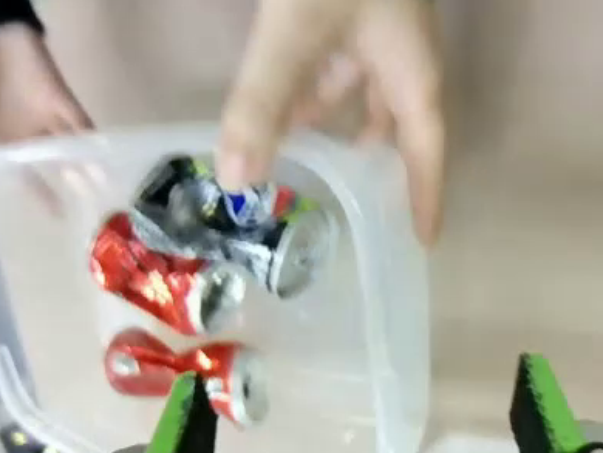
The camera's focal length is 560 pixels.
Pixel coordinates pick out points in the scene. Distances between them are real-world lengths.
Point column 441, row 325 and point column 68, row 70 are 18.2 inches apart.
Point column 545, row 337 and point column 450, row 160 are 5.5 inches apart.
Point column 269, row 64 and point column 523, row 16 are 7.6 inches apart.
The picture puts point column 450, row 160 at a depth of 14.5 inches.
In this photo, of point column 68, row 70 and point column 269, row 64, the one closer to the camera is point column 269, row 64.
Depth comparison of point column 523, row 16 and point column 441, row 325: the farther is point column 441, row 325.
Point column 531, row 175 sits 13.4 inches from the camera.
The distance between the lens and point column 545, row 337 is 14.2 inches.
